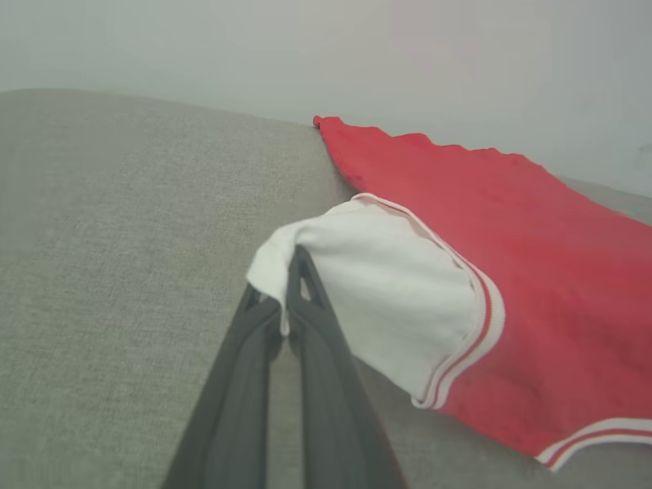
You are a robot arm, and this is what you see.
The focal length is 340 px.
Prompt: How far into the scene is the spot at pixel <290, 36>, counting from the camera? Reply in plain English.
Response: Measured from the camera, the spot at pixel <290, 36> is 52.7 cm away.

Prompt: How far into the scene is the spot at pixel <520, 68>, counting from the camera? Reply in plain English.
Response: Measured from the camera, the spot at pixel <520, 68> is 59.1 cm away.

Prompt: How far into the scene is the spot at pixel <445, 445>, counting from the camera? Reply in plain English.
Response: Measured from the camera, the spot at pixel <445, 445> is 19.9 cm away.

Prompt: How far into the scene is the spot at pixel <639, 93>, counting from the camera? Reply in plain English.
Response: Measured from the camera, the spot at pixel <639, 93> is 63.3 cm away.

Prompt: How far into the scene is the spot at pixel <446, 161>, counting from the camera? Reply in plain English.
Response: Measured from the camera, the spot at pixel <446, 161> is 42.9 cm away.

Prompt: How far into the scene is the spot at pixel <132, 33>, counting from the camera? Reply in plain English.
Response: Measured from the camera, the spot at pixel <132, 33> is 50.5 cm away.

